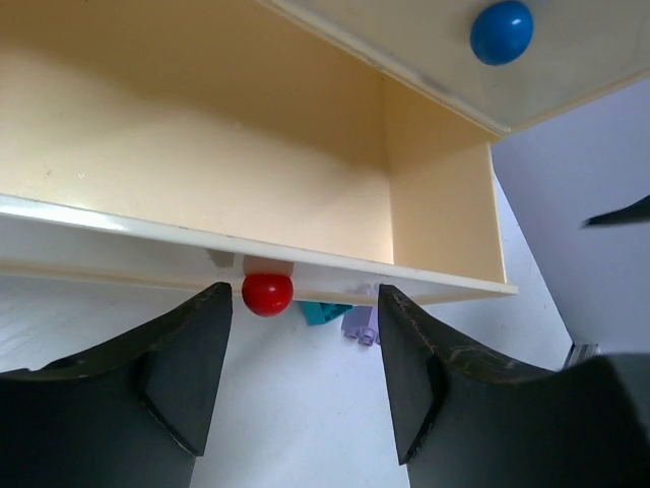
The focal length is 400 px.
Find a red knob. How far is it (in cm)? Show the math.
Position in the image: (267, 294)
Opposite edges: (242, 295), (291, 295)
Size in the image = 291 - 242 = 49 px
Real size ≈ 1.8 cm
Depth = focal length · real size / size in the image = 400 · 1.8 / 49 = 14.7 cm
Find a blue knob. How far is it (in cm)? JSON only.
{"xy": [502, 31], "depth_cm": 12.4}
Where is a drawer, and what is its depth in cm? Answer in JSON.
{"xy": [197, 126], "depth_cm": 18.4}
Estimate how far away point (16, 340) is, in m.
0.193
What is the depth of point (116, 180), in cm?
15.9
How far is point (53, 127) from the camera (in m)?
0.148
